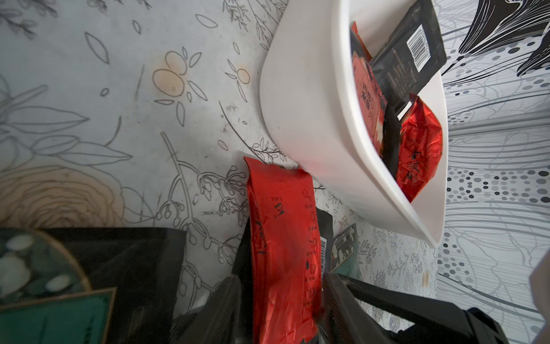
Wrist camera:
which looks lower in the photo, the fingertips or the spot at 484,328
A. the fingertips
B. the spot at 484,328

B

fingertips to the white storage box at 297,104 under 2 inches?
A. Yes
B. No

B

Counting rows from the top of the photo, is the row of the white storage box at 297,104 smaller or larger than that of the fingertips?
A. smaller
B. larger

A

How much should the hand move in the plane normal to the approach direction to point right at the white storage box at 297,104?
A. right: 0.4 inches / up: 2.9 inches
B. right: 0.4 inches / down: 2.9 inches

A

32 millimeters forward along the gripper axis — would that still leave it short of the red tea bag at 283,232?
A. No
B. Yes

A

